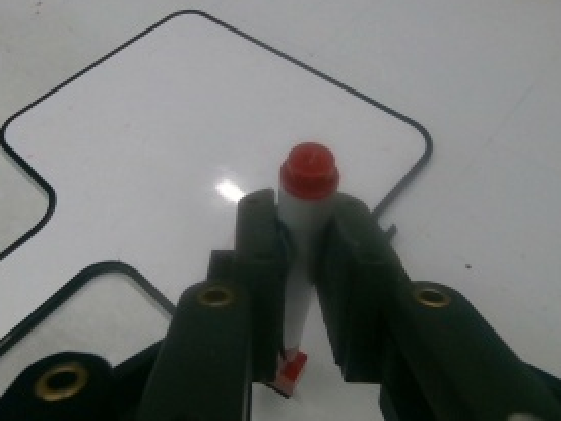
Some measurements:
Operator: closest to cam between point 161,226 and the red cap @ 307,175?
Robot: the red cap @ 307,175
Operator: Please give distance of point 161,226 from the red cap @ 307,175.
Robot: about 144 mm
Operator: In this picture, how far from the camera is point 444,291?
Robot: about 74 mm
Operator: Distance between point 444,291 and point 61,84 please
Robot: about 274 mm
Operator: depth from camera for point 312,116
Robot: about 252 mm
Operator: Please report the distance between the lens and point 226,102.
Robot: about 260 mm
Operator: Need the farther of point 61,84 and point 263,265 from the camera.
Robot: point 61,84
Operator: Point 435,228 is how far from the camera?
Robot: about 214 mm
